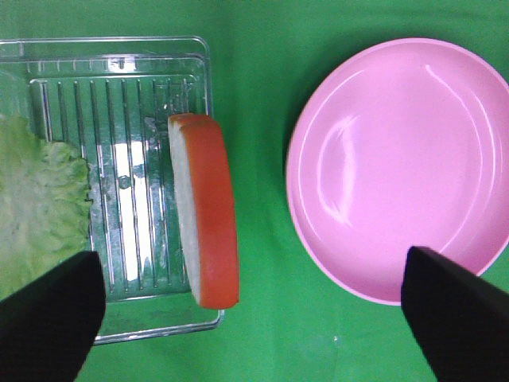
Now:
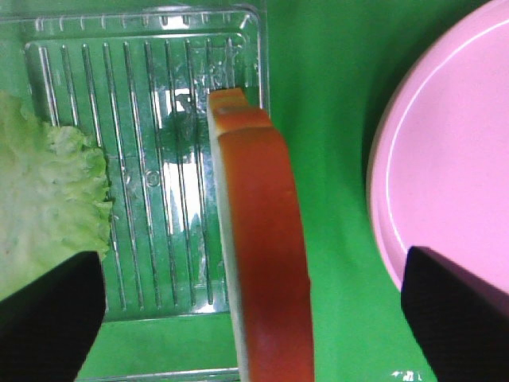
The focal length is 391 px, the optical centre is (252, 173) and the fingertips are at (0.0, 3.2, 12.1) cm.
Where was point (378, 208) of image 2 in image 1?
[292, 191]
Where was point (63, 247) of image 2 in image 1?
[50, 236]
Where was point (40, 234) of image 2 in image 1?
[35, 224]
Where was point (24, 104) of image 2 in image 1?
[28, 123]
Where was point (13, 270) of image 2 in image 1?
[15, 248]
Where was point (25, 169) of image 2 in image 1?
[26, 172]
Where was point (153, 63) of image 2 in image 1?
[128, 95]
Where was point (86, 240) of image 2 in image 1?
[68, 233]
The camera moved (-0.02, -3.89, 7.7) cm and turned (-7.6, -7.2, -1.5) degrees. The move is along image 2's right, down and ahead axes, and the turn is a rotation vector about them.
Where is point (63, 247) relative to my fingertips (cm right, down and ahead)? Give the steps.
Match in image 1: (50, 236)
Lens distortion: small
Without the rotation = (50, 236) rotated by (7.6, 7.2, 1.5) degrees = (110, 177)
Shift in y = 177 − 247 = -70 px
Pixels from centre = 177 − 173 = 4 px
Depth = (focal length × move down − pixels from centre × move ahead) ÷ shift = (391 × (-3.89) − 4 × 7.7) ÷ (-70) = (-1520.99 − 30.8) ÷ (-70) = -1551.79 ÷ (-70) = 22.2 cm
Right of the camera = (x − centre x) × depth ÷ focal length = (63 − 252) × 22.2 ÷ 391 = -10.7 cm
Down from the camera = (y − centre y) × depth ÷ focal length = (247 − 173) × 22.2 ÷ 391 = 4.2 cm
From the fingertips = (right, down, depth) − fingertips = (-10.7, 4.2, 22.2) − (0.0, 3.2, 12.1) = (-10.7, 1.0, 10.1) cm
Is that point where the fingertips would close? no
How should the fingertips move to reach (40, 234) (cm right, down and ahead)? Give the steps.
Match in image 1: (35, 224)
Lens distortion: small
Without the rotation = (35, 224) rotated by (7.6, 7.2, 1.5) degrees = (96, 166)
Shift in y = 166 − 234 = -68 px
Pixels from centre = 166 − 173 = -7 px
Depth = (focal length × move down − pixels from centre × move ahead) ÷ shift = (391 × (-3.89) − (-7) × 7.7) ÷ (-68) = (-1520.99 − (-53.9)) ÷ (-68) = -1467.09 ÷ (-68) = 21.6 cm
Right of the camera = (x − centre x) × depth ÷ focal length = (40 − 252) × 21.6 ÷ 391 = -11.7 cm
Down from the camera = (y − centre y) × depth ÷ focal length = (234 − 173) × 21.6 ÷ 391 = 3.4 cm
From the fingertips = (right, down, depth) − fingertips = (-11.7, 3.4, 21.6) − (0.0, 3.2, 12.1) = (-11.7, 0.2, 9.5) cm
Is that point where the fingertips would close? no
